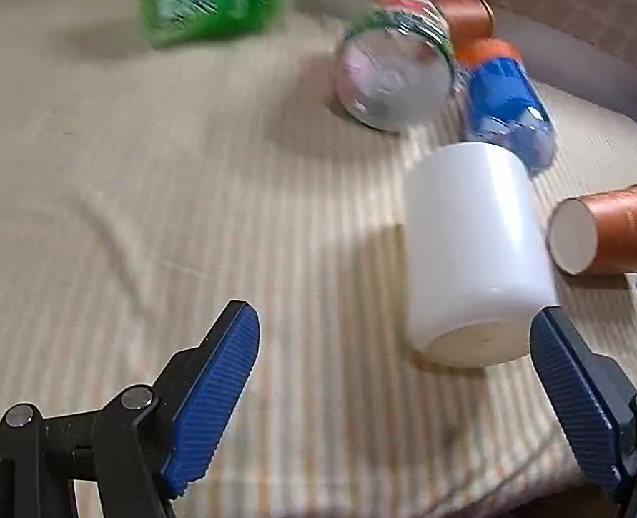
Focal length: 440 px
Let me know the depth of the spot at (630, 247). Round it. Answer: approx. 10 inches
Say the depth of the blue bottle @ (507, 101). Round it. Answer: approx. 11 inches
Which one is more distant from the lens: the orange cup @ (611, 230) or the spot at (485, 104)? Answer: the spot at (485, 104)
